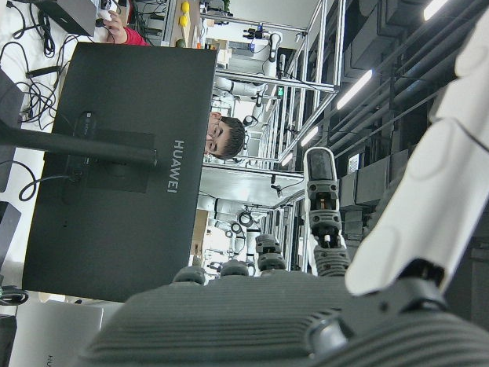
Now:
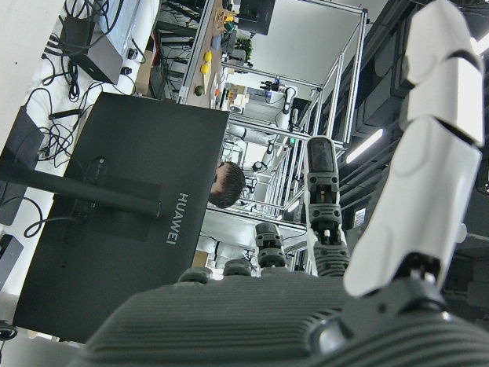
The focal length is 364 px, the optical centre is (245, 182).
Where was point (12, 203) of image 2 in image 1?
[2, 168]
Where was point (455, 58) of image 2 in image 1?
out of view
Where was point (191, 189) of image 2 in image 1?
[186, 135]
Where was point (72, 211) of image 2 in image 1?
[66, 168]
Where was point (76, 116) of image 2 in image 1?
[55, 74]
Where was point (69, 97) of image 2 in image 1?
[44, 52]
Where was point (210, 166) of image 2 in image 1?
[203, 110]
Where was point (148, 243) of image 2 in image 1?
[149, 194]
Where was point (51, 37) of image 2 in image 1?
out of view
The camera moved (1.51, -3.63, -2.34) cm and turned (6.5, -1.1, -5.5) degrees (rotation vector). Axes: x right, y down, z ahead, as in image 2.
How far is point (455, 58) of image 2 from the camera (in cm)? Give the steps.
In image 1: out of view, so can't triangulate
Depth by eye ≈ 9.6 cm
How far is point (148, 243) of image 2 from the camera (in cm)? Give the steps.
In image 1: (149, 194)
Lens distortion: small
With the camera's turn undone = (149, 194) rotated by (-6.5, 1.1, 5.5) degrees = (153, 226)
Shift in y = 226 - 243 = -17 px
Pixels from centre = 226 - 182 = 44 px
Depth = (focal length · move down - pixels from centre · move ahead) / shift = (364 · (-3.63) - 44 · (-2.34)) / (-17) = (-1321.32 - (-102.96)) / (-17) = -1218.36 / (-17) = 71.7 cm
